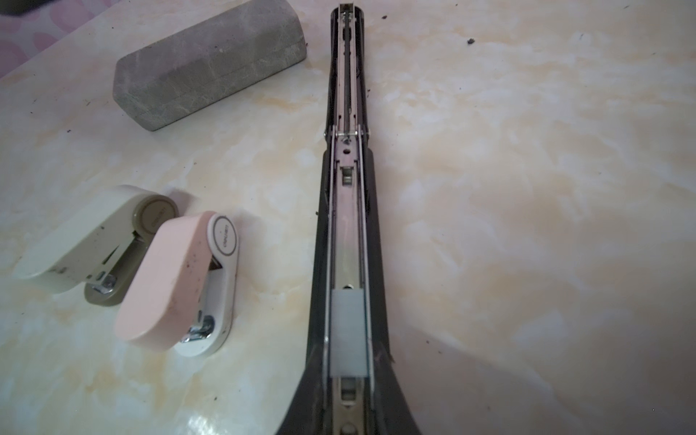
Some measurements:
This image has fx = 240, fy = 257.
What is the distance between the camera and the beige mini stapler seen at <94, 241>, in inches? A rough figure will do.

5 inches

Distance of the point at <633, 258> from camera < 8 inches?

yep

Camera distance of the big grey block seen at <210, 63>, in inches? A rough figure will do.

8 inches

